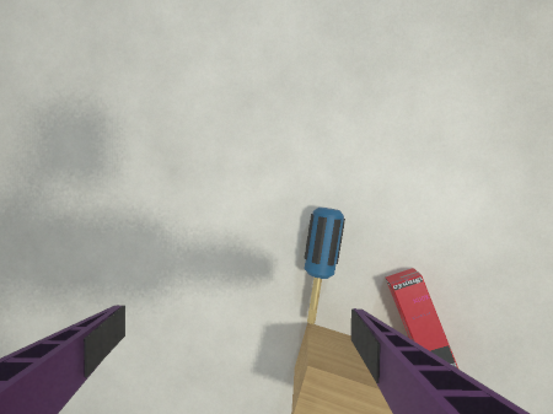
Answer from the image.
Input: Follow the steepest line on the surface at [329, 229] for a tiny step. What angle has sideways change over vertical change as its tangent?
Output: approx. 82 degrees
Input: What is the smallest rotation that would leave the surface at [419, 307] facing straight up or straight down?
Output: approx. 0 degrees
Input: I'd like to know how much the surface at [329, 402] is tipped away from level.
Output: approx. 0 degrees
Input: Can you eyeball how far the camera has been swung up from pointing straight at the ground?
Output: approx. 7 degrees
